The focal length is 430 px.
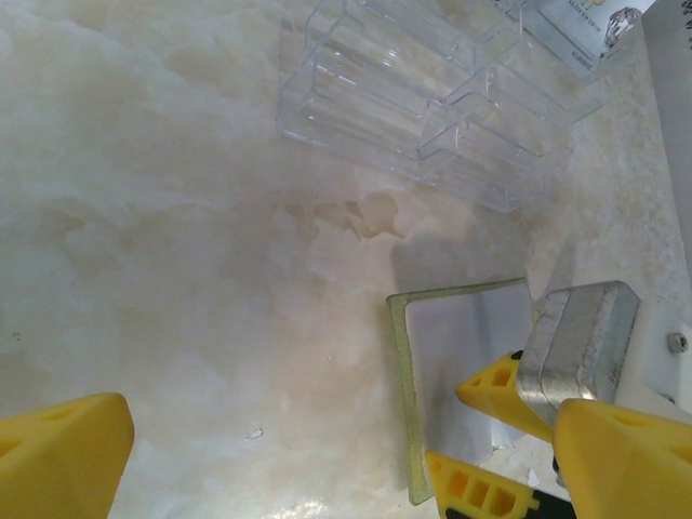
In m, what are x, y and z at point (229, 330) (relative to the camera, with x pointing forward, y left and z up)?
(0.178, 0.046, -0.028)

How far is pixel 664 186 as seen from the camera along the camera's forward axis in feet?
1.903

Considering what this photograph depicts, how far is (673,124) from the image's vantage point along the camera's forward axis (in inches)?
26.17

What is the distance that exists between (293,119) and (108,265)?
11.3cm

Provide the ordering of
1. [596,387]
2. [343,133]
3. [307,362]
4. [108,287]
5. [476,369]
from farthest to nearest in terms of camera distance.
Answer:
[476,369]
[343,133]
[307,362]
[108,287]
[596,387]

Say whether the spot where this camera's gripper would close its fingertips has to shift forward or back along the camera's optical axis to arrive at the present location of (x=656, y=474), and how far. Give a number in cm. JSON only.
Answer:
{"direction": "back", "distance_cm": 2.9}

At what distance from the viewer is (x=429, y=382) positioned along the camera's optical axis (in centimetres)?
22.7

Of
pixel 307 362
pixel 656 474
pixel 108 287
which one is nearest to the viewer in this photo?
pixel 656 474

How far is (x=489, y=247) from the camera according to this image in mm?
302

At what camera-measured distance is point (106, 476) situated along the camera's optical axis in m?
0.086

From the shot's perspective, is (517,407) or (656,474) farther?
(517,407)

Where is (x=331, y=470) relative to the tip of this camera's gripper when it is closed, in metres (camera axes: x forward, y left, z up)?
(0.103, 0.004, -0.062)

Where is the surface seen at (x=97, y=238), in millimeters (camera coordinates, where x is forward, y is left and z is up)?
(153, 87, 9)

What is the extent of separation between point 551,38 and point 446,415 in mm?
228

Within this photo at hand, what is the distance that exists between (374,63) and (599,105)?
1.134 ft

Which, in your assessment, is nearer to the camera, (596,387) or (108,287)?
(596,387)

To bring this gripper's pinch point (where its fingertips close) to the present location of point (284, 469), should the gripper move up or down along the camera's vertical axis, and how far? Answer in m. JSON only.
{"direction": "down", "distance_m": 0.055}

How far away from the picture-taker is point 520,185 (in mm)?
342

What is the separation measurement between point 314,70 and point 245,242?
0.106 meters

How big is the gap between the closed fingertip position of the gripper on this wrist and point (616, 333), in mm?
82

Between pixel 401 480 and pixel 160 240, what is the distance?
0.169 m

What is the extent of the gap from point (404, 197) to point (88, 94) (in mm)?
167

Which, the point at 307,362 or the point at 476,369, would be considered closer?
the point at 307,362

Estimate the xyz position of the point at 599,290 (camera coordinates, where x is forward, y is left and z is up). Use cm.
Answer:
(12.7, -7.8, -0.8)

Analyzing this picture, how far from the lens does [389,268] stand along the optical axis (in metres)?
0.239

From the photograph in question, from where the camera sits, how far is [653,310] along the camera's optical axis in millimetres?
121

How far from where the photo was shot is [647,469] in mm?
67
